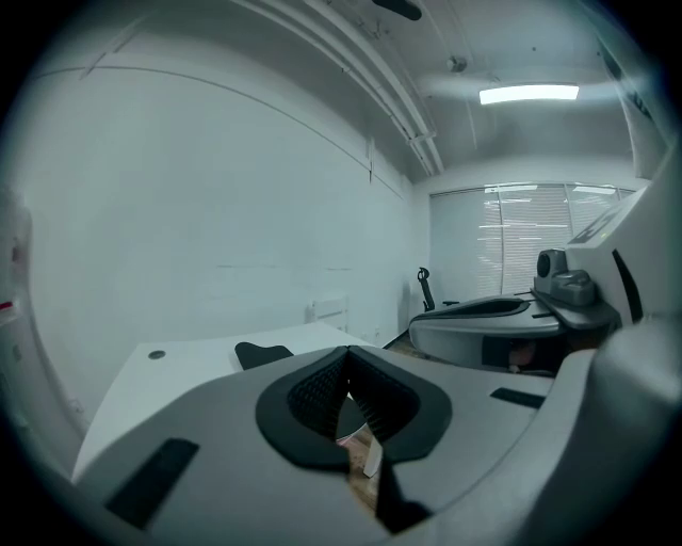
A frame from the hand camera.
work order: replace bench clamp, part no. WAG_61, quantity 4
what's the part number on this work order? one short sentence the part number is WAG_61.
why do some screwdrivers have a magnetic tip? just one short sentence a magnetic tip holds steel screws in place so they don't fall off while you're driving them.
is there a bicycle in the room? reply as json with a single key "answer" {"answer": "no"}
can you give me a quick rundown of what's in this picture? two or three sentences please it's a wide fisheye view of a plain indoor room, with a grey padded-looking machine or bed up close that has a black-rimmed opening in it. a similar grey unit sits further back on the right, near a window with blinds. there's a white tabletop to the left, white walls, and pipes and a bright light overhead.
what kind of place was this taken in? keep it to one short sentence it's an indoor room with white walls, blinds and pipes along the ceiling.
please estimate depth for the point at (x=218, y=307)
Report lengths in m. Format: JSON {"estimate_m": 0.66}
